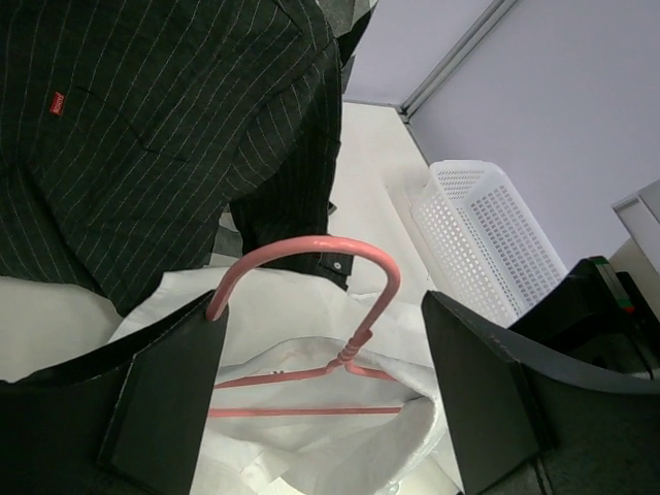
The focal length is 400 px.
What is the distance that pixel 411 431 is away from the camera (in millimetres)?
199

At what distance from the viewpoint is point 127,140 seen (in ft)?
1.004

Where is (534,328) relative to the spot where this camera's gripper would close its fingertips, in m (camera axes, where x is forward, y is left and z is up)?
(0.057, -0.107, -0.021)

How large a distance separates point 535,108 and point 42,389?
902mm

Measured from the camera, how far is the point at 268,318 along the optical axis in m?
0.446

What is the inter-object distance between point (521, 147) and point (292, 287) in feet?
2.014

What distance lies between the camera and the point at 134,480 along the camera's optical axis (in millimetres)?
81

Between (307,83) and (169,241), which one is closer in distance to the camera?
(307,83)

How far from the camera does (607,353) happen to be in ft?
0.561

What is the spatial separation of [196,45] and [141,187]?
5.23 inches

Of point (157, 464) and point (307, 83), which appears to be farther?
point (307, 83)

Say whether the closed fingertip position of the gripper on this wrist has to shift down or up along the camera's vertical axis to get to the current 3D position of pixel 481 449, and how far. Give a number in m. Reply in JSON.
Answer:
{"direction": "down", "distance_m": 0.029}

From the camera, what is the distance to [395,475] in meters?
0.204

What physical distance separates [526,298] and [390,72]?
55.7 centimetres

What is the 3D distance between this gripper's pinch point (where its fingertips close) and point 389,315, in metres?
0.488

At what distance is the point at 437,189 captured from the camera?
68.8 cm

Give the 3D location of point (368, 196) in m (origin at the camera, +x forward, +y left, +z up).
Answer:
(0.737, -0.068, 0.100)

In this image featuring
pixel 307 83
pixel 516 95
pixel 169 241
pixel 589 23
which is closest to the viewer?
pixel 307 83

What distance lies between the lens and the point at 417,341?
2.049 feet

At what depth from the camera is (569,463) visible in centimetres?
6.4

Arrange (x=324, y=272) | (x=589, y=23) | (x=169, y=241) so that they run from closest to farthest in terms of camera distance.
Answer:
(x=169, y=241), (x=324, y=272), (x=589, y=23)

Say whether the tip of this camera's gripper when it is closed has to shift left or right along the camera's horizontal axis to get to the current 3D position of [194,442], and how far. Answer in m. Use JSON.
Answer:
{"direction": "left", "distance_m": 0.037}

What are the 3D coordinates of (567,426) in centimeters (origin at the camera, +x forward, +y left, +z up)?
(6.2, -3.7, -2.7)

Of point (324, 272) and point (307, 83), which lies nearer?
point (307, 83)

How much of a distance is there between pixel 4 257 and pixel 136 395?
385 millimetres

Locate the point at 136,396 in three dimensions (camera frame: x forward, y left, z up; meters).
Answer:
(0.080, 0.039, -0.029)

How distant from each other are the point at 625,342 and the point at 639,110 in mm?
689
